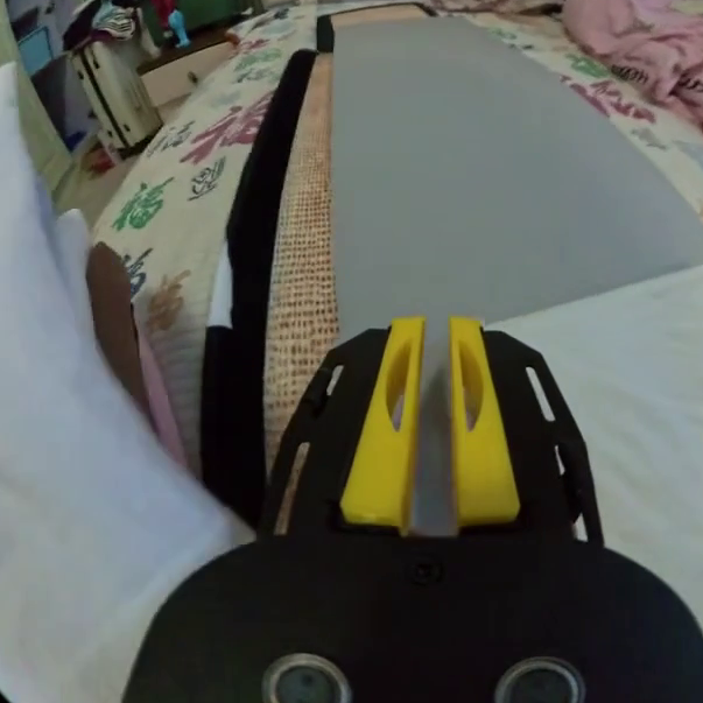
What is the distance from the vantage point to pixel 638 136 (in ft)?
1.235

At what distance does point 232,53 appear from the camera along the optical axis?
0.976 metres

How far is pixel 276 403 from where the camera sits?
0.298 metres

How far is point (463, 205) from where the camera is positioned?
345mm

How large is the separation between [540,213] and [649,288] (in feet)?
0.522

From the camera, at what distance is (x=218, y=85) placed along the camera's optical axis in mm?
776

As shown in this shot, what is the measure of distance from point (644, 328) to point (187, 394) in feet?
1.544

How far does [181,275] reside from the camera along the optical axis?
39.6cm

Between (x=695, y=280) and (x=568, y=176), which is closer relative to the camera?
(x=695, y=280)

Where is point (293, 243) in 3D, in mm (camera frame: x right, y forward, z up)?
(-70, 367, 122)

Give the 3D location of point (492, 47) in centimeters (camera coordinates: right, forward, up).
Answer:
(35.1, 62.0, 87.5)

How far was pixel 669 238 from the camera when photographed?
275 mm

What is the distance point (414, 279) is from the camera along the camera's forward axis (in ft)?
1.027

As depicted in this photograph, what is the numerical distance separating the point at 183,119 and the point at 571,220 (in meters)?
0.949

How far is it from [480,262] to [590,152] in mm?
334

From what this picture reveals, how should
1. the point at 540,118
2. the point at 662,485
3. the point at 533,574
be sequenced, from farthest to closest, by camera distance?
1. the point at 540,118
2. the point at 662,485
3. the point at 533,574

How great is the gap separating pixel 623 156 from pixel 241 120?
72.7cm

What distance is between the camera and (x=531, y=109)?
1.424ft

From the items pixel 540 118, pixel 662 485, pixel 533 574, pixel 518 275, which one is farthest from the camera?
pixel 540 118

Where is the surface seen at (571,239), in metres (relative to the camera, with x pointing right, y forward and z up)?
(0.246, 0.299, 0.126)

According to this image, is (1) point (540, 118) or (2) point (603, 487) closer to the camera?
(2) point (603, 487)

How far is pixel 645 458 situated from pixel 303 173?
1.720ft

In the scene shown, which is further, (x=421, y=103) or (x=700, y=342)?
(x=421, y=103)
